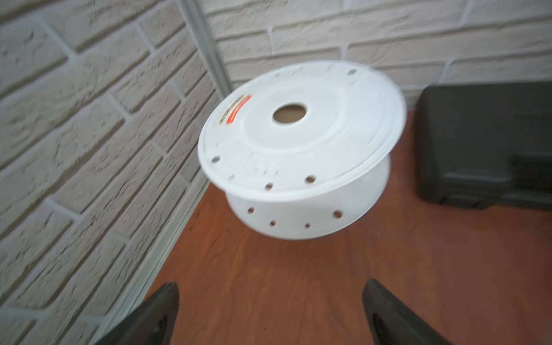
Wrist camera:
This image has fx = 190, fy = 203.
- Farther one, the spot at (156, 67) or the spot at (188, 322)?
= spot at (156, 67)
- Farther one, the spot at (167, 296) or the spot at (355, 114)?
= spot at (355, 114)
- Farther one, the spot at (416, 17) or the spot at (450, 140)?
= spot at (416, 17)
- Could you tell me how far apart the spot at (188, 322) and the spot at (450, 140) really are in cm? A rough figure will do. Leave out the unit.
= 42
